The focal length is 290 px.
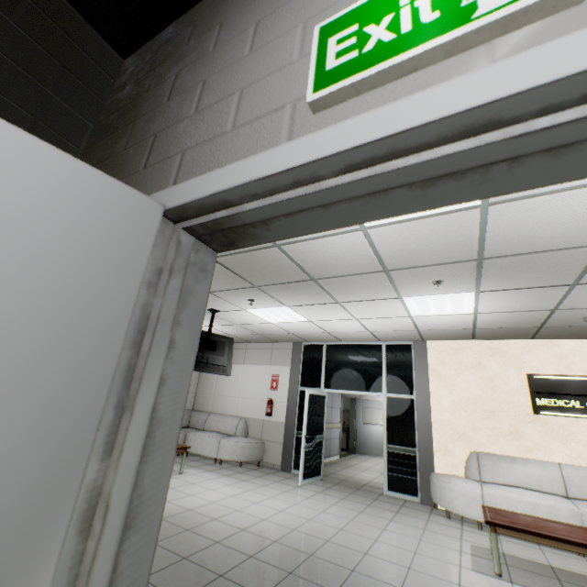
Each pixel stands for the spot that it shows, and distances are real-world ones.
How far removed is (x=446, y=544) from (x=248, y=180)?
5.54 m

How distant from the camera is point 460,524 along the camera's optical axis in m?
4.94

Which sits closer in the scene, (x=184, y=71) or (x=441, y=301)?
(x=184, y=71)

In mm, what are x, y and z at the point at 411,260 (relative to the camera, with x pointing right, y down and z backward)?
(1360, -376, -3387)

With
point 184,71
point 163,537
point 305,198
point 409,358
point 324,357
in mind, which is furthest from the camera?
point 324,357

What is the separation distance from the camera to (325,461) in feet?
30.0

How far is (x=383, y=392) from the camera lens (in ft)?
22.9

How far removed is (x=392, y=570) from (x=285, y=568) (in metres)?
1.21

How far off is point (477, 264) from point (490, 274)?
33 centimetres

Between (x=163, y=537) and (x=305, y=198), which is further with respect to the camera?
(x=163, y=537)

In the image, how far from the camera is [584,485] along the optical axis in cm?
474

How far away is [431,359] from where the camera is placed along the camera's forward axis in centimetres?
670

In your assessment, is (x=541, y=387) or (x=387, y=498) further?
(x=387, y=498)

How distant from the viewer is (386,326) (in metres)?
6.04

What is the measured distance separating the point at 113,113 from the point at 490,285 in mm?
4233

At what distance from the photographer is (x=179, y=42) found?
1.32 m

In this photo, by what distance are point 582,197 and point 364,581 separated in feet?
13.2

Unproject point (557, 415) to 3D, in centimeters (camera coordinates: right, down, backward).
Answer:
(481, 222, -535)

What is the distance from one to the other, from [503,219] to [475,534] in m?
4.93

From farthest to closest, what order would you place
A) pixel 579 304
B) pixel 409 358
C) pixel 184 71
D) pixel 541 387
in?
pixel 409 358, pixel 541 387, pixel 579 304, pixel 184 71

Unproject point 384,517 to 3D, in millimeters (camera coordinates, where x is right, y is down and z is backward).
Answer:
(1515, 3722, -4871)

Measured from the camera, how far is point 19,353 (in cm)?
52

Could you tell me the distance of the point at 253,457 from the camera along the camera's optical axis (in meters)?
7.51
